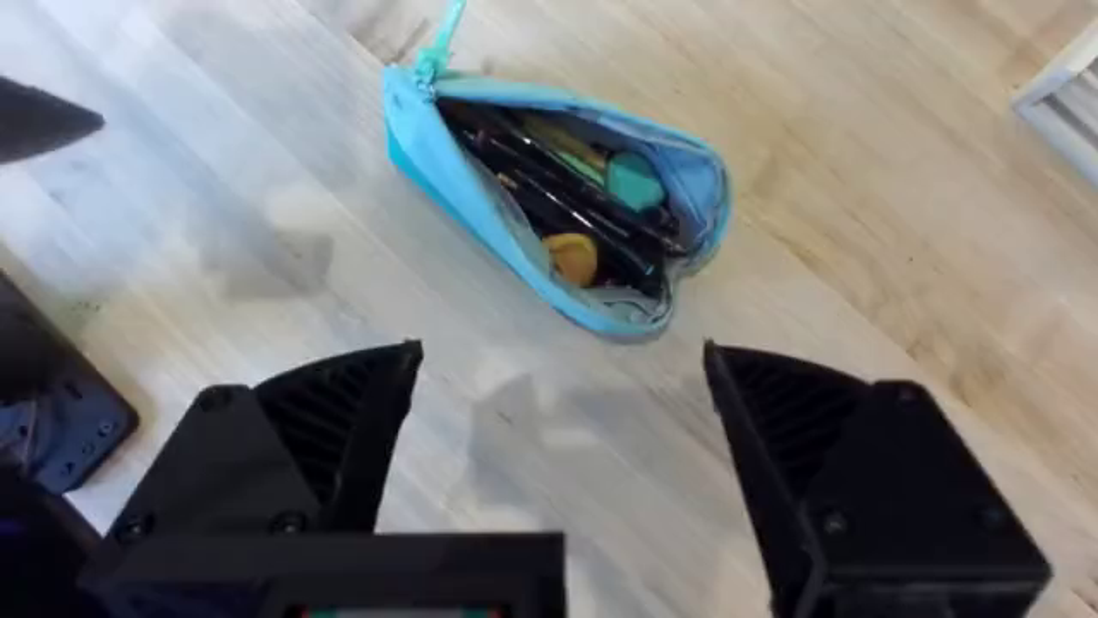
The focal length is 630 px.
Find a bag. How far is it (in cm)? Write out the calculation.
Pixel: (620, 311)
Edge pixels: (495, 251), (586, 100)
Size in the image = sqrt((586 - 495)**2 + (251 - 100)**2) = 176 px
True size ~ 9.5 cm
Depth = focal length * true size / size in the image = 630 * 9.5 / 176 = 34.0 cm
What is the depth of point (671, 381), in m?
0.416
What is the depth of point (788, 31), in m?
0.441
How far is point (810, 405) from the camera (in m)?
0.147
